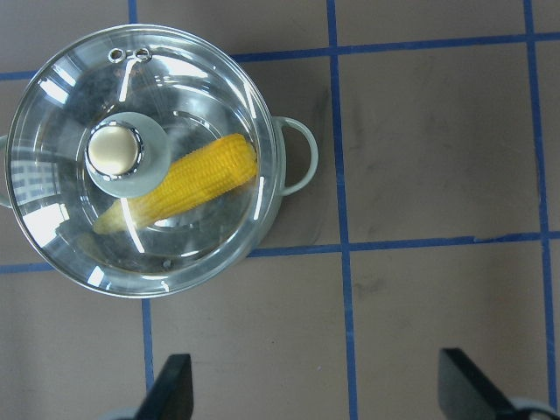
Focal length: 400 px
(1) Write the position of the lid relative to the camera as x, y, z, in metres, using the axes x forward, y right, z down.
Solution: 0.417, -0.155, -0.114
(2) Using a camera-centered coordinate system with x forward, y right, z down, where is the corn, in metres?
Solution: 0.394, -0.063, -0.040
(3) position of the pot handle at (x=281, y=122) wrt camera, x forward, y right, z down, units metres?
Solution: 0.369, -0.004, -0.078
